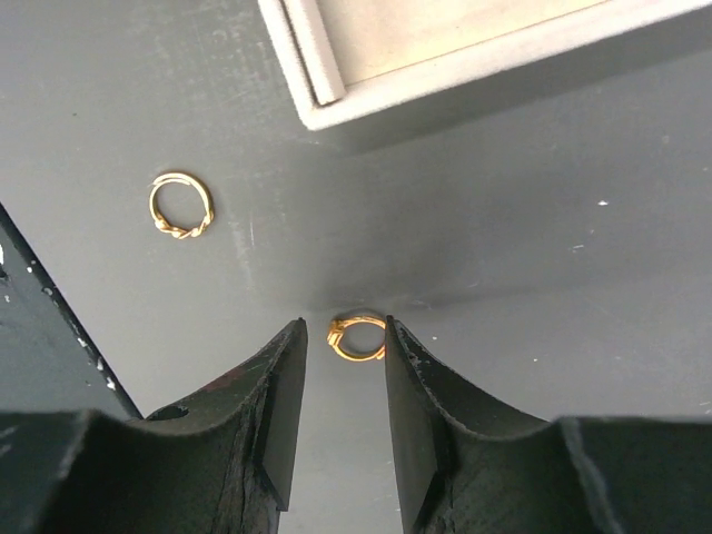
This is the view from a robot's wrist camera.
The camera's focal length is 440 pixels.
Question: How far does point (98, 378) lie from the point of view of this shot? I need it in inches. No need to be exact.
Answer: 7

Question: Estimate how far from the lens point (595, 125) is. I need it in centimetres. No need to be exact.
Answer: 13

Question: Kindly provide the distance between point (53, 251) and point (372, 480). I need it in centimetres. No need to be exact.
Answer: 17

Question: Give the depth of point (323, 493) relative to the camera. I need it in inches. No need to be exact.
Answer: 8

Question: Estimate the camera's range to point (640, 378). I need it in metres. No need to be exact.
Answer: 0.17

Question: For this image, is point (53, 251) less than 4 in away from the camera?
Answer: no

